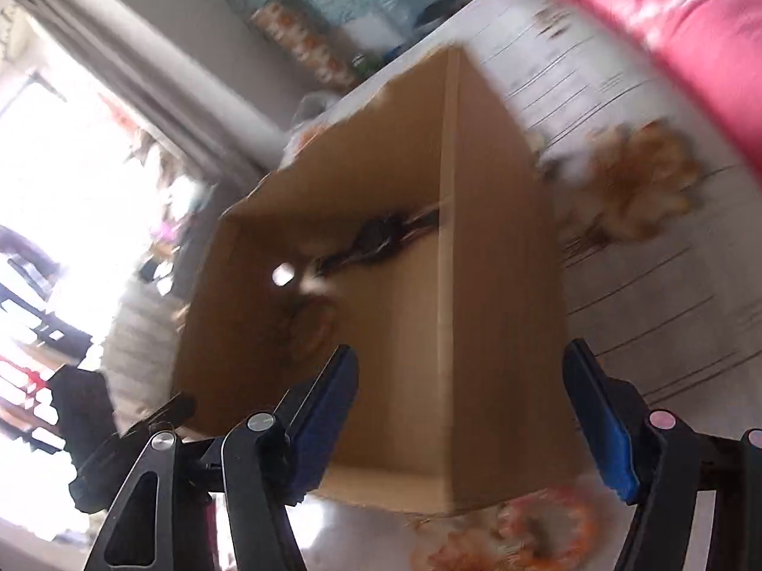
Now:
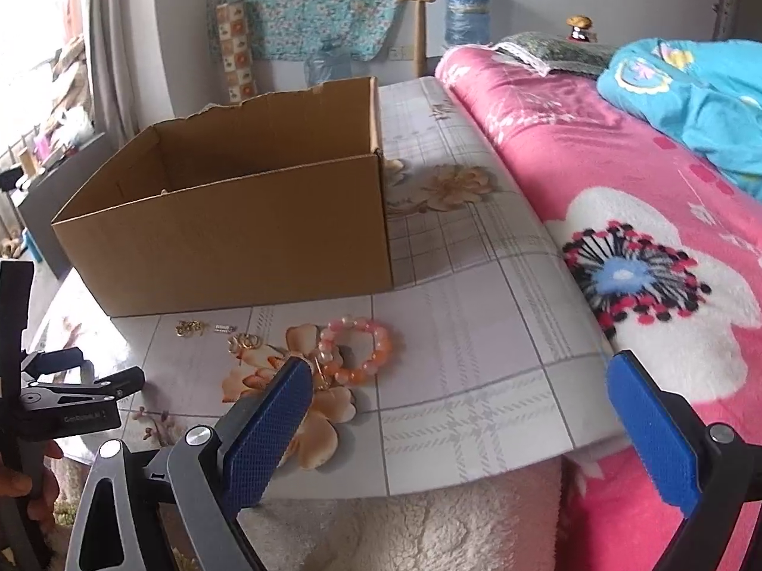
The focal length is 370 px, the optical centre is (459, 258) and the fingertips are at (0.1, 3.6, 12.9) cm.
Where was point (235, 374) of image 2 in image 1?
[419, 552]
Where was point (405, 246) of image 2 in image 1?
[591, 328]
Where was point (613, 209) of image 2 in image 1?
out of view
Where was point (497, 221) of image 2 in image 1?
[727, 259]
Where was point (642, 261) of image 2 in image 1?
out of view
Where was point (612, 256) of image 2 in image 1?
out of view
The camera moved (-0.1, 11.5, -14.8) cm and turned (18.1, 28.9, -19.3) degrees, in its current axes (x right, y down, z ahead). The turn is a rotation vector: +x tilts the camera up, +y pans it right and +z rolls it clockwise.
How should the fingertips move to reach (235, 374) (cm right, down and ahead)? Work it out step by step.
In image 1: (419, 552)
Lens distortion: too large to triangulate
Estimated depth ≈ 21.7 cm
Right of the camera ≈ -15.8 cm
Down from the camera ≈ 8.2 cm
Offset = (right, down, depth) - fingertips = (-15.8, 8.2, 21.7) - (0.1, 3.6, 12.9) = (-15.9, 4.6, 8.8) cm
Between the fingers? no
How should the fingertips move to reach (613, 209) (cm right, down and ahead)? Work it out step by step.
In image 1: out of view, so can't triangulate
Estimated depth ≈ 31.8 cm
Right of the camera ≈ 14.2 cm
Down from the camera ≈ -4.5 cm
Offset = (right, down, depth) - fingertips = (14.2, -4.5, 31.8) - (0.1, 3.6, 12.9) = (14.1, -8.1, 18.9) cm
Between the fingers? no
